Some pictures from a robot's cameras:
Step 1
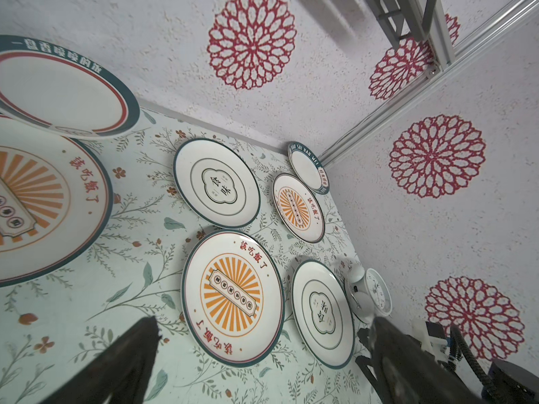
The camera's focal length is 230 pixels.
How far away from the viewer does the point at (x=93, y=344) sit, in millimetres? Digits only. 218
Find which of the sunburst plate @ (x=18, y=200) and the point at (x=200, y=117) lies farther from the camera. point at (x=200, y=117)
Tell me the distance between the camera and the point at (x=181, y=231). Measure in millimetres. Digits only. 337
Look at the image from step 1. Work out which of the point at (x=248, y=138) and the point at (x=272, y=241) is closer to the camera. point at (x=272, y=241)
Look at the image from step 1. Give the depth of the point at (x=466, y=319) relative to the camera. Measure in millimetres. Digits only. 560
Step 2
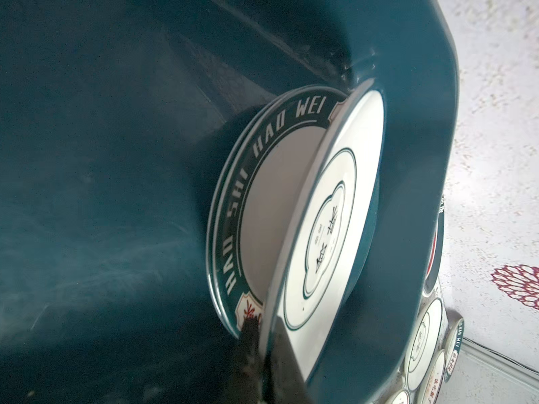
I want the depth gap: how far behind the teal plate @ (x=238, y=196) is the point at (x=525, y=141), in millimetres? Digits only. 161
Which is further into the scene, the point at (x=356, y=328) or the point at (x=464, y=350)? point at (x=464, y=350)
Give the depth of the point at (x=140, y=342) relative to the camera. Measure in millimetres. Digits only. 123
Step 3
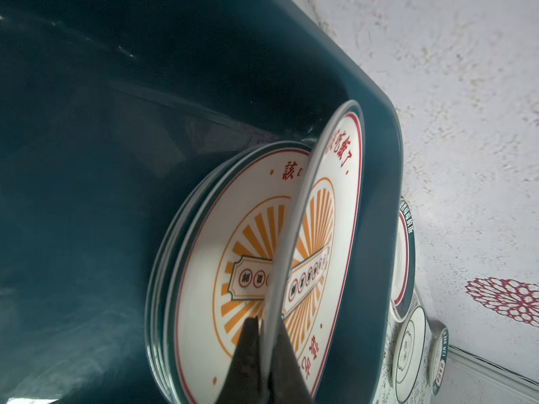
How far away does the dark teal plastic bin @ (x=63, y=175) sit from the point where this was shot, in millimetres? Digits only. 101
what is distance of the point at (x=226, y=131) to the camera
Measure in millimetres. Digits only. 155
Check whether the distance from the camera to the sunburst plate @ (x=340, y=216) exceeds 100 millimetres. yes
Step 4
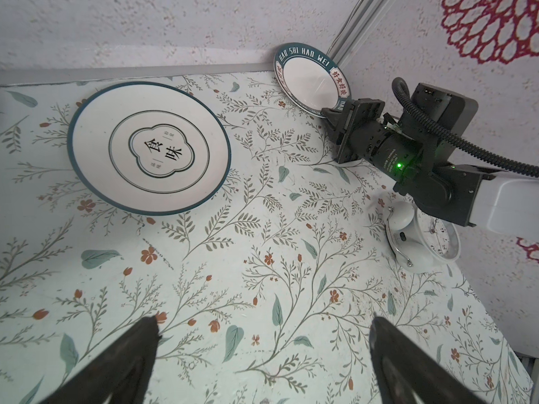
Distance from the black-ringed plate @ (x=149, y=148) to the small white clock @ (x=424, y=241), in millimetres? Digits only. 420
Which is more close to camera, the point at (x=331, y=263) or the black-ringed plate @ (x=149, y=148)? black-ringed plate @ (x=149, y=148)
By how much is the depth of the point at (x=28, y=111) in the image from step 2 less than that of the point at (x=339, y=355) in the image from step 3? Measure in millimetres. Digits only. 130
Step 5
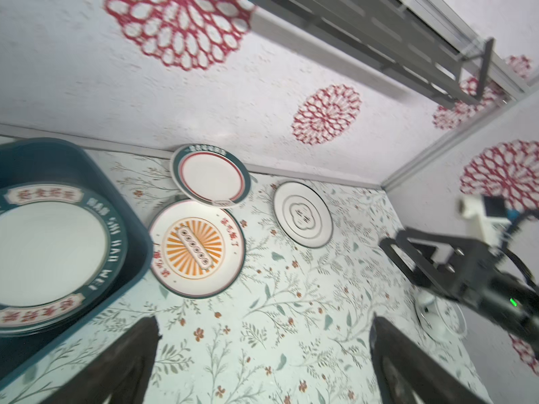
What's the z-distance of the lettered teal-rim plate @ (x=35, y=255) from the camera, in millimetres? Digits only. 270
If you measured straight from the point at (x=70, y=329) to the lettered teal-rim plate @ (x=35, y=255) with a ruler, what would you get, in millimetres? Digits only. 109
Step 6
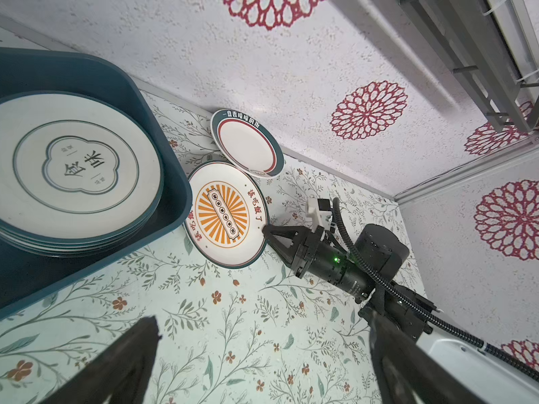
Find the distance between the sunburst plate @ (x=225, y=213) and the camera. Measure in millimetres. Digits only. 401
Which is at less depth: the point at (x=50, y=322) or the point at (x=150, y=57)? point at (x=50, y=322)
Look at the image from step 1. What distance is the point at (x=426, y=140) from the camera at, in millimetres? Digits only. 637
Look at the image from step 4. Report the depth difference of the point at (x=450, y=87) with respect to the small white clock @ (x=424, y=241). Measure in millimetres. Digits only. 84
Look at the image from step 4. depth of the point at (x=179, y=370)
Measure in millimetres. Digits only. 217
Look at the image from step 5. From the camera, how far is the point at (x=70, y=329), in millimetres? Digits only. 232
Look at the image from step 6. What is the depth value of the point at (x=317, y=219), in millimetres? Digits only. 436
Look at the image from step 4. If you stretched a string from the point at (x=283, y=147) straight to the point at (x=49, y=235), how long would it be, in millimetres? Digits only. 315
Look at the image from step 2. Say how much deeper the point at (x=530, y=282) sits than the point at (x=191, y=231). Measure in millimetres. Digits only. 320
